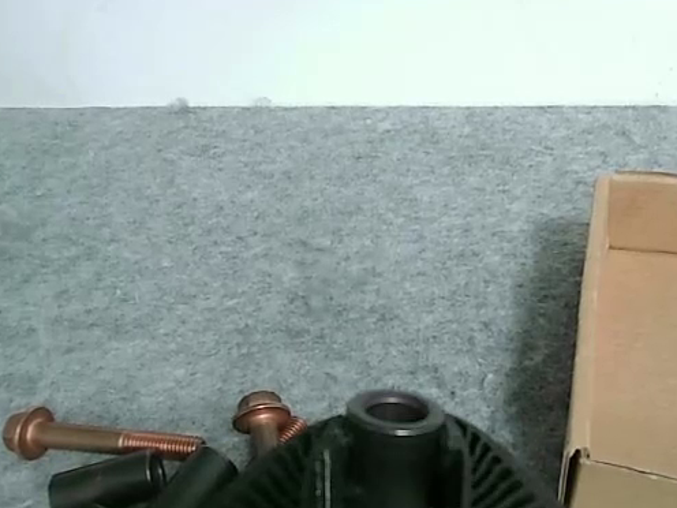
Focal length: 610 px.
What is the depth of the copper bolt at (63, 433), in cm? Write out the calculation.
Real size: about 6.1 cm
Edges: (3, 433), (172, 433)
Size in the image = 172 - 3 = 169 px
Distance from the camera = focal length * real size / size in the image = 610 * 6.1 / 169 = 22.0 cm
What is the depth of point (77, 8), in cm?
41.2
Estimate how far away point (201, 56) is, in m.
0.425
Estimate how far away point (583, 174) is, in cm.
35.2
